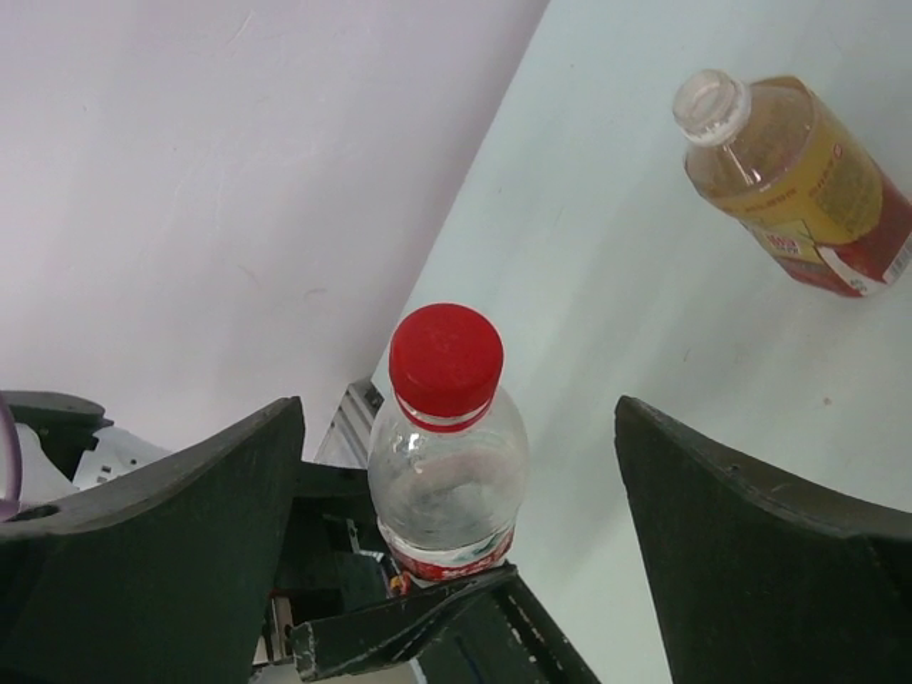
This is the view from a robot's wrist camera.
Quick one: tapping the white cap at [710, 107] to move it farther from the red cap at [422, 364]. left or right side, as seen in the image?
left
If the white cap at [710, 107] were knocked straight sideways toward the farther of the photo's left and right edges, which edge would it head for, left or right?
left
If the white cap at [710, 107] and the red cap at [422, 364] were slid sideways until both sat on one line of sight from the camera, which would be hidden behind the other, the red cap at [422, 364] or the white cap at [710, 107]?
the white cap
